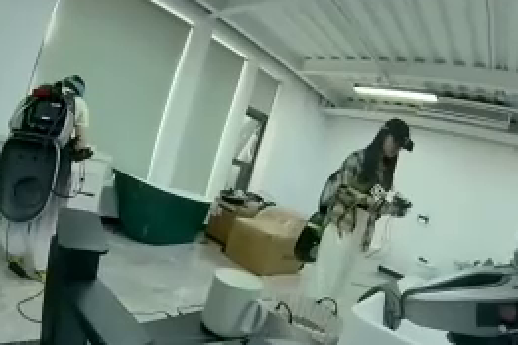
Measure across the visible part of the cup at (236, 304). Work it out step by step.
True size ≈ 9.8 cm
Endpoints: (207, 297), (266, 313)
Size in the image = √((266 - 207)² + (313 - 297)²) = 61 px
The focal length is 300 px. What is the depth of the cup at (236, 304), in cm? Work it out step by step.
Depth = focal length × true size / size in the image = 300 × 9.8 / 61 = 48.2 cm
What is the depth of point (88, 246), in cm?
23.3
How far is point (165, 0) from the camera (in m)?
2.98
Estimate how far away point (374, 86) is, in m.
3.65
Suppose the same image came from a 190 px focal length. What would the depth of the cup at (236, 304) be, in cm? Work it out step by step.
Depth = focal length × true size / size in the image = 190 × 9.8 / 61 = 30.5 cm
